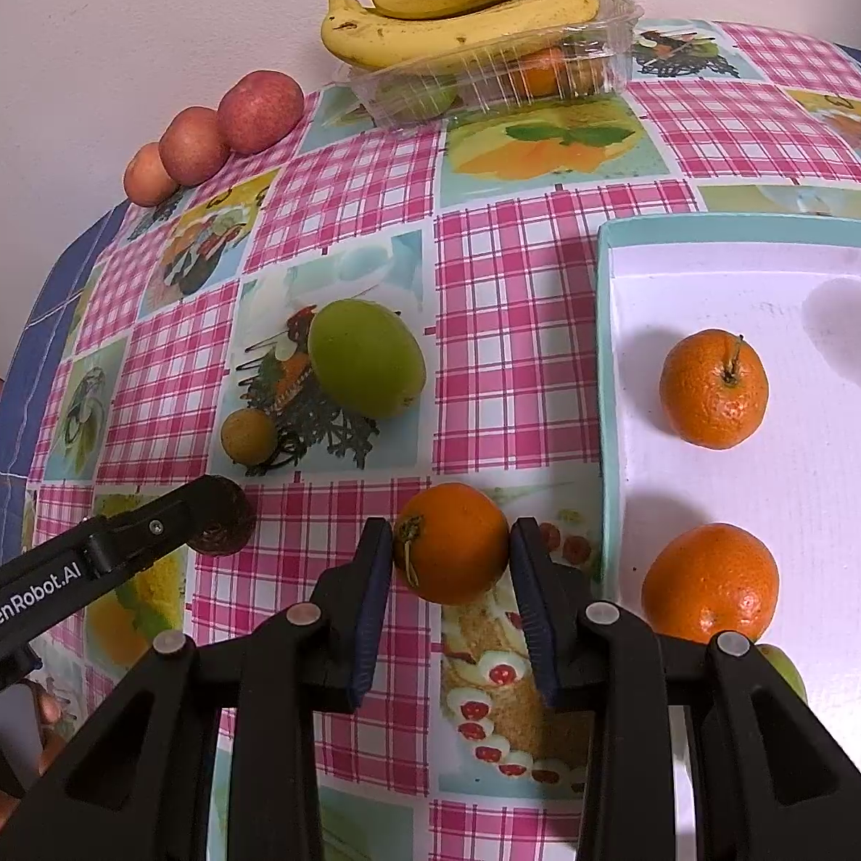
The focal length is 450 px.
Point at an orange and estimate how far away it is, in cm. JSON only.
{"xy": [452, 542], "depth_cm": 10.9}
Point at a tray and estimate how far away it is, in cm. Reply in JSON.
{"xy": [804, 228], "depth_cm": 11.8}
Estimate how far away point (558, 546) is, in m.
0.14
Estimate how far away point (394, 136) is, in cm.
25.2
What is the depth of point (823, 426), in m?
0.12
